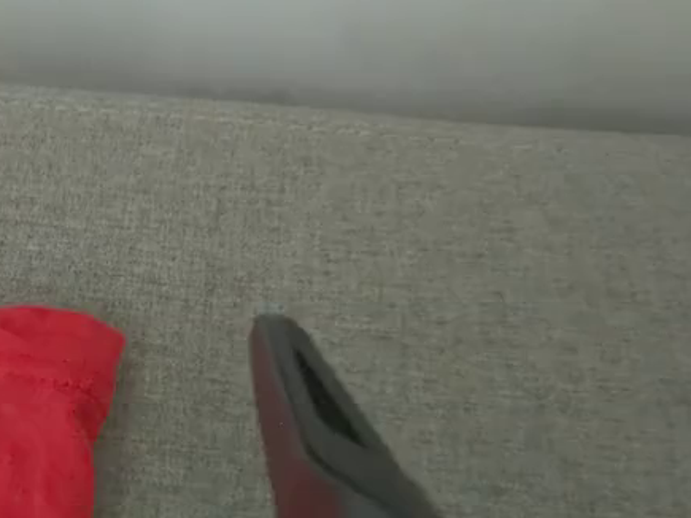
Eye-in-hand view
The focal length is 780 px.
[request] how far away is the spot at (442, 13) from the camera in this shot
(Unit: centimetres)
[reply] 27.8 centimetres
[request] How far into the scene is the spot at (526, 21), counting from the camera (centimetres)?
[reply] 28.4 centimetres
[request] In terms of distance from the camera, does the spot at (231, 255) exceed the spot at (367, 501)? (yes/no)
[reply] yes
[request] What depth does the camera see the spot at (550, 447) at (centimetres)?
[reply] 19.6 centimetres
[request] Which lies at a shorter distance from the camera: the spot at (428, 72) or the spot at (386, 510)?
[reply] the spot at (386, 510)
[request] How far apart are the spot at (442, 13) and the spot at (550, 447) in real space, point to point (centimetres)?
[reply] 14.8 centimetres
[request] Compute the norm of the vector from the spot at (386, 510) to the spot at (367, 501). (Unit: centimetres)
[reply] 0.2 centimetres
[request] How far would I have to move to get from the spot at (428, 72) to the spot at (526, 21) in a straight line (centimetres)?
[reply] 3.9 centimetres
